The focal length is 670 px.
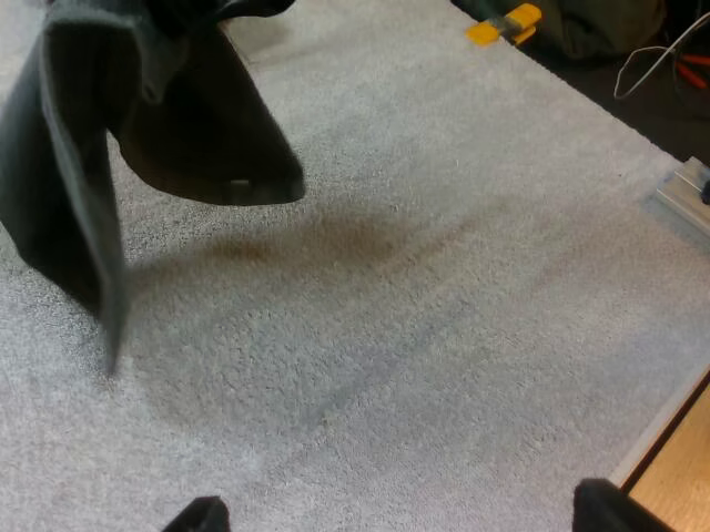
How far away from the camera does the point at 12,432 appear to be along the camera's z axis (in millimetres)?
330

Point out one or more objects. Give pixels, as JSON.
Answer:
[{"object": "hanging towel", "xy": [68, 190]}]

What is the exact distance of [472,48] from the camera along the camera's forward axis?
0.607m

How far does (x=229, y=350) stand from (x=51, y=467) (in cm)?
10.4

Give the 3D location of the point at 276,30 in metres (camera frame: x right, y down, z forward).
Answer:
(-0.078, -0.206, 0.566)

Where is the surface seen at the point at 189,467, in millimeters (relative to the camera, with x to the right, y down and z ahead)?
(-91, 95, 340)

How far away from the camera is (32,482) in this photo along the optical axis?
12.60 inches

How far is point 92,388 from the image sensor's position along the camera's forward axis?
351 mm

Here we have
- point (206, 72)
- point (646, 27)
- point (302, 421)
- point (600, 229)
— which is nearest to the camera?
point (206, 72)

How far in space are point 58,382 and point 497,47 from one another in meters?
0.463

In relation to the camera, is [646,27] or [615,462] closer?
[615,462]

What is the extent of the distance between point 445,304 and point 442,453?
100 millimetres

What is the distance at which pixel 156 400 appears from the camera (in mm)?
355

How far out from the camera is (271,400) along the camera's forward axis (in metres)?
0.369

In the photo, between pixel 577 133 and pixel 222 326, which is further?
pixel 577 133

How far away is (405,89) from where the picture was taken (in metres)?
0.556

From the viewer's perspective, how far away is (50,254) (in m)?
0.376

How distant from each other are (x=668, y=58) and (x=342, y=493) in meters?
0.874
